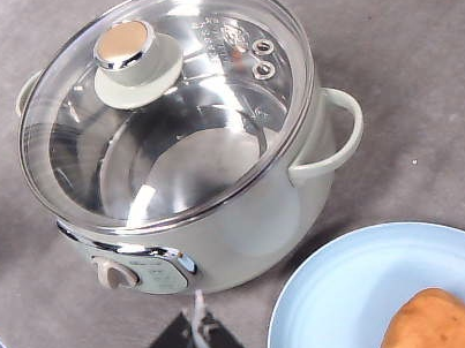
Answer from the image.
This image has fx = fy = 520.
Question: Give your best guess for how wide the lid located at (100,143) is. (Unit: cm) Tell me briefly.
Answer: The true width of the lid located at (100,143) is 23.5 cm.

